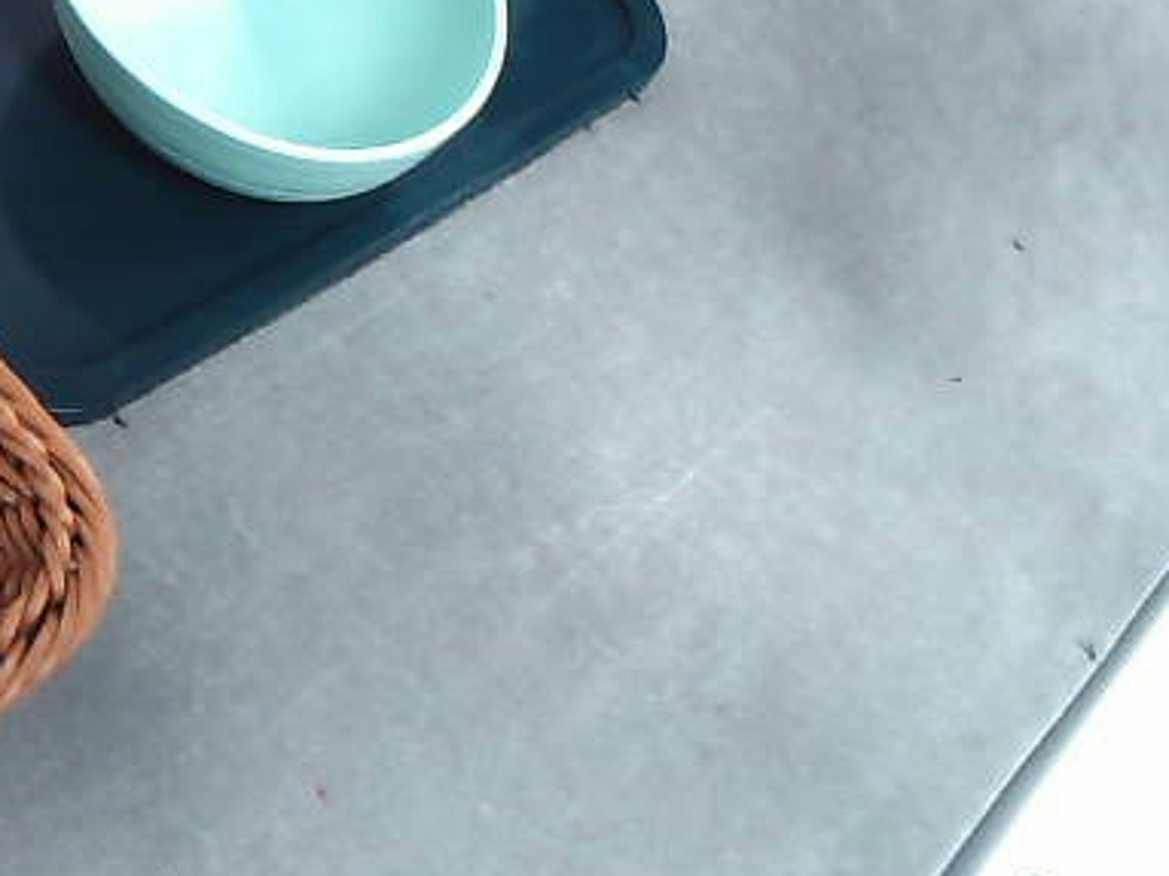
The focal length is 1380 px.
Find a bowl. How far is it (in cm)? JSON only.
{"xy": [288, 22], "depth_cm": 41.8}
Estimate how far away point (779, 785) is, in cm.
41.6
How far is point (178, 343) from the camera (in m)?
0.37
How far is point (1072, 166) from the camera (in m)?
0.56
